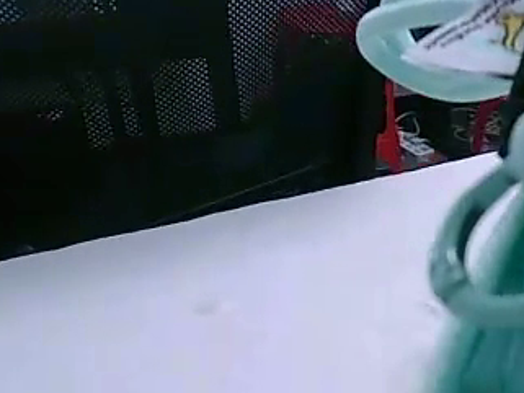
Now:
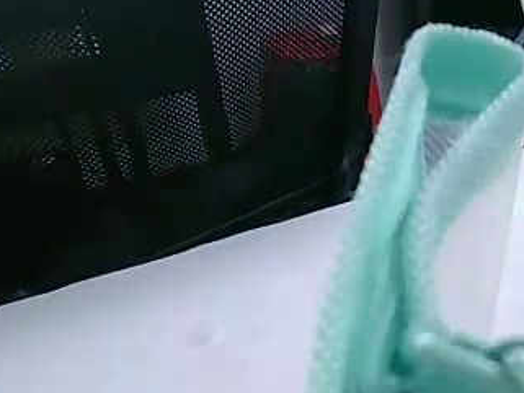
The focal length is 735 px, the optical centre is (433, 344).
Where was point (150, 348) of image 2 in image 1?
[153, 314]
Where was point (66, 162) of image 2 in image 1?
[73, 118]
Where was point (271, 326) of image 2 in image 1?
[275, 301]
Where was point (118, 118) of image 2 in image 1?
[130, 79]
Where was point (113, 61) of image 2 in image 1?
[129, 21]
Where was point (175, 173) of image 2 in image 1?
[183, 139]
